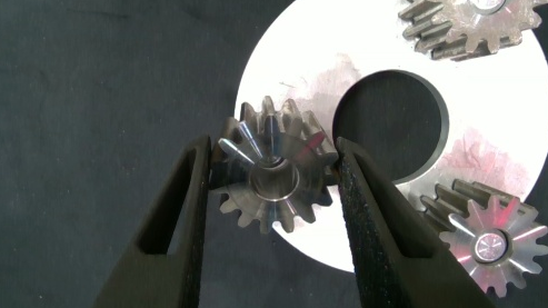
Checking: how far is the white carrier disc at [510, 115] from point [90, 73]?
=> 0.191 m
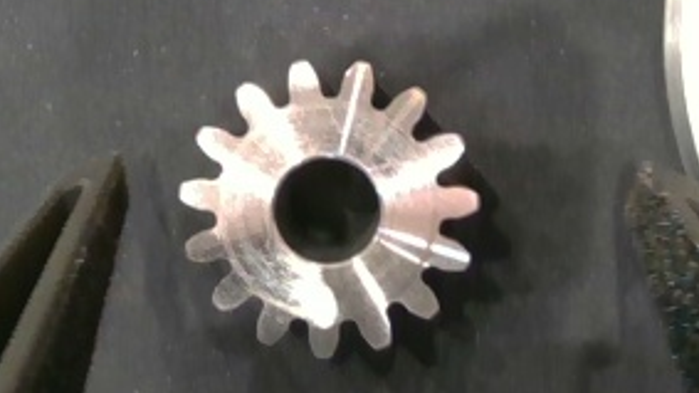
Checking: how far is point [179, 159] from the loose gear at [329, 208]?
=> 0.028 m
